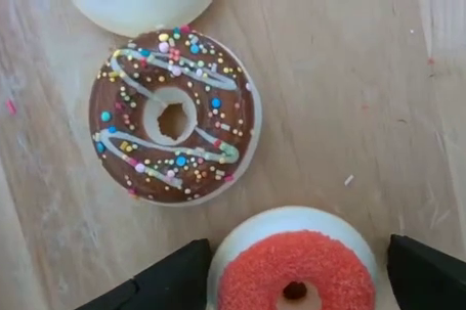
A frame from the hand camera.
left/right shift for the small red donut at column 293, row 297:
Left by 0.2 centimeters.
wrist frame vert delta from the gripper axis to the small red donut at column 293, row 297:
Down by 0.6 centimeters.
